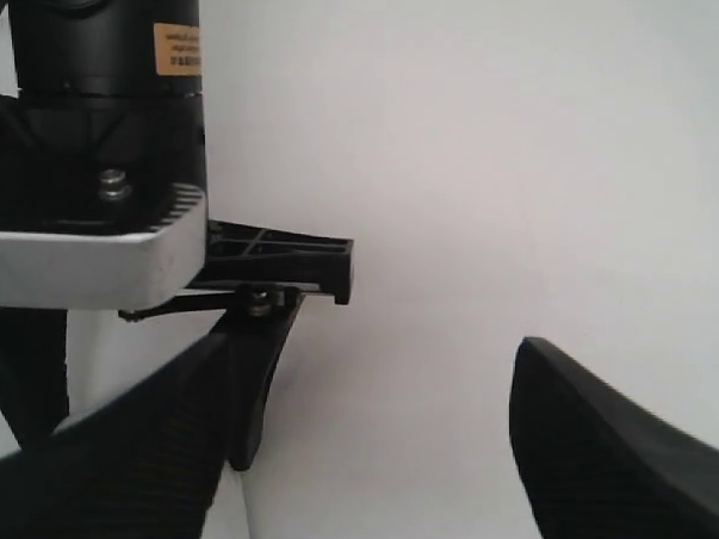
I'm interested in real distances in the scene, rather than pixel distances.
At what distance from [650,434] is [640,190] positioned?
0.788 feet

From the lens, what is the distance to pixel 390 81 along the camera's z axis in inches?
13.61

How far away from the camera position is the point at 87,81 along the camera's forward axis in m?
0.16

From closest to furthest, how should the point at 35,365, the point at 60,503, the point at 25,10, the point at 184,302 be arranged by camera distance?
the point at 60,503 → the point at 25,10 → the point at 184,302 → the point at 35,365

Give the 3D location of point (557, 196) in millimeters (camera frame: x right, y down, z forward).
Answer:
(100, -37, 295)

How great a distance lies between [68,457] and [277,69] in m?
0.33

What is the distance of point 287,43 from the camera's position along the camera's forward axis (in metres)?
0.37

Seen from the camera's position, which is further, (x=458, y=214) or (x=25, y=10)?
(x=458, y=214)

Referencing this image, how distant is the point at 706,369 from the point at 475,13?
24.5cm

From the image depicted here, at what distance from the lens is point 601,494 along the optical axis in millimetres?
81

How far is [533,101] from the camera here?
0.32m

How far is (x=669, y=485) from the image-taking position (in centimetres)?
6.6

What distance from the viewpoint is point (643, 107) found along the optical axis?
1.027ft

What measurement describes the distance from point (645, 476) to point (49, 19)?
16.9 centimetres

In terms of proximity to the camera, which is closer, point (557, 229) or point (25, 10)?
point (25, 10)

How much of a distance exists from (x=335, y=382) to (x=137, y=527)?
0.19 meters

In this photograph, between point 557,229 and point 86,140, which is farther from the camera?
point 557,229

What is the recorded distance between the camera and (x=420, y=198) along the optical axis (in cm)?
30.5

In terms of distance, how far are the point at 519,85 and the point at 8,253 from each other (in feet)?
0.93

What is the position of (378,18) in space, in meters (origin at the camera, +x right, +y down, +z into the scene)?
(0.012, -0.162, 0.374)

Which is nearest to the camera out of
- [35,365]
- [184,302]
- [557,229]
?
[184,302]

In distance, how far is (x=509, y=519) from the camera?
231 mm

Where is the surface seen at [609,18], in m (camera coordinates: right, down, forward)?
(0.150, -0.151, 0.348)
